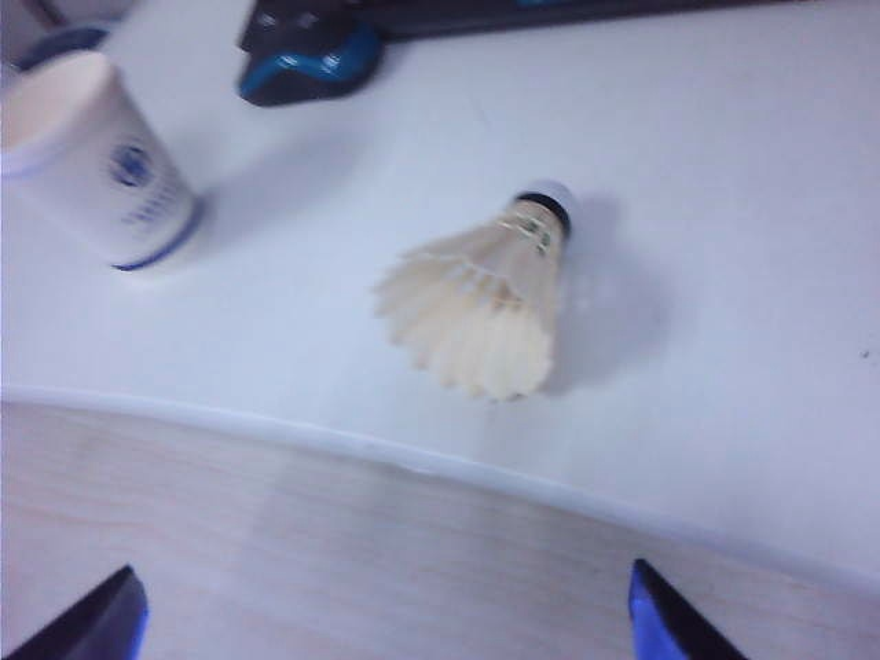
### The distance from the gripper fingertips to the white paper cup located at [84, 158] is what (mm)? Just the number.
244

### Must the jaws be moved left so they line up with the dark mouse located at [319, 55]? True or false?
true

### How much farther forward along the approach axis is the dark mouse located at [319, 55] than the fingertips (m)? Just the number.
0.329

